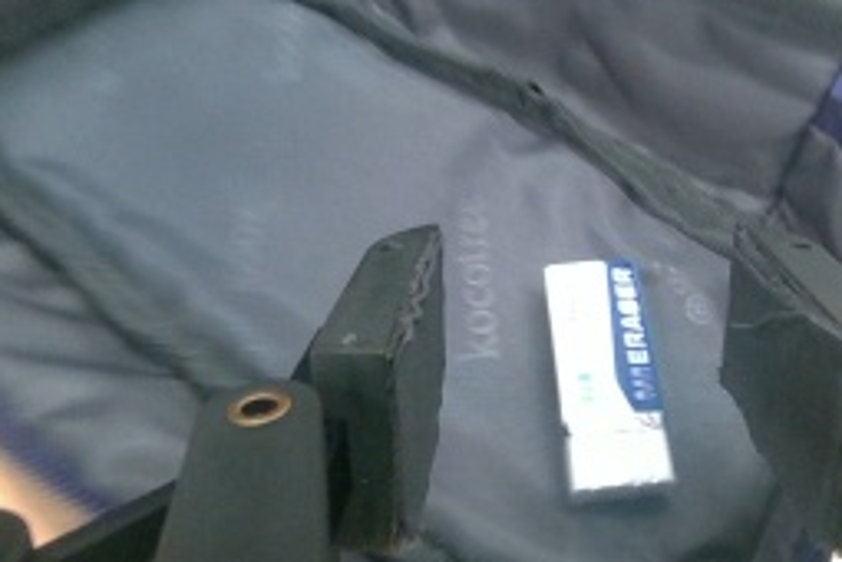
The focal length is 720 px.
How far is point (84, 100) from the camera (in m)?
0.174
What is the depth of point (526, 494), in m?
0.125
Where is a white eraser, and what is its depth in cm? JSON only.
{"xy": [612, 378], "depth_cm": 12.8}
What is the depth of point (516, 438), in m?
0.132
